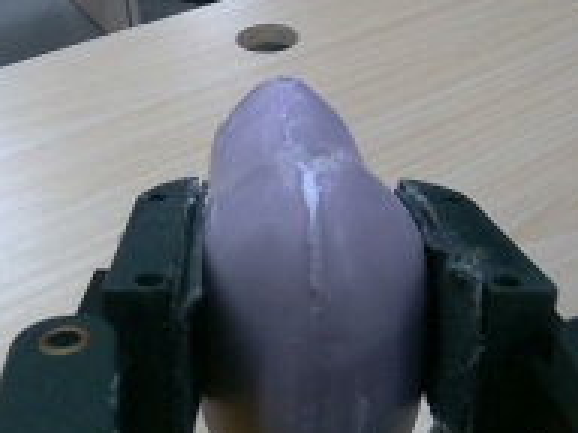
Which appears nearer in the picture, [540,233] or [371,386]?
[371,386]

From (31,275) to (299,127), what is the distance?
0.26 m

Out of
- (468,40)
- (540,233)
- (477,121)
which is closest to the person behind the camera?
(540,233)

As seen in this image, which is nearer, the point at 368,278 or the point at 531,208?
the point at 368,278

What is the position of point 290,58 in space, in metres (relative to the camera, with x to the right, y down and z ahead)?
(0.000, -0.121, 0.494)

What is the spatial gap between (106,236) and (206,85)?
6.43 inches

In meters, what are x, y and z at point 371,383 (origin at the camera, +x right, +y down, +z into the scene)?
(0.009, 0.019, 0.078)

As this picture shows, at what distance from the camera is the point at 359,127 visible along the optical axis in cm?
42.0

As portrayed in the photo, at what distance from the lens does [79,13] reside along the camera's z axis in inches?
86.33

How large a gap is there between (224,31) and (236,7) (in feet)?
0.16

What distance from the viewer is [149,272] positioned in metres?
0.08

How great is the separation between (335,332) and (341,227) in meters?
0.01

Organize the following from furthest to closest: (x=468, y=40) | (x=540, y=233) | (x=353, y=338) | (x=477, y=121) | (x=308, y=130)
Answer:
(x=468, y=40) > (x=477, y=121) > (x=540, y=233) > (x=308, y=130) > (x=353, y=338)

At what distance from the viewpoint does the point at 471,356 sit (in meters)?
0.08

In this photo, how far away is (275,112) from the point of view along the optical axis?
10.8cm

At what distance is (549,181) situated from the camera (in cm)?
38.0

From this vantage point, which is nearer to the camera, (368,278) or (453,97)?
(368,278)

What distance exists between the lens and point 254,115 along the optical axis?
0.373 feet

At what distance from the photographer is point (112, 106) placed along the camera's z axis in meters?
0.44

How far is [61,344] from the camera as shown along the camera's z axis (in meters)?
0.07

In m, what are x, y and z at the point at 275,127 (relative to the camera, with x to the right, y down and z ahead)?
(-0.002, -0.014, 0.100)

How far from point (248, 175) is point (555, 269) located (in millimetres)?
277

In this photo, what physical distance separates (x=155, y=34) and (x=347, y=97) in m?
0.18
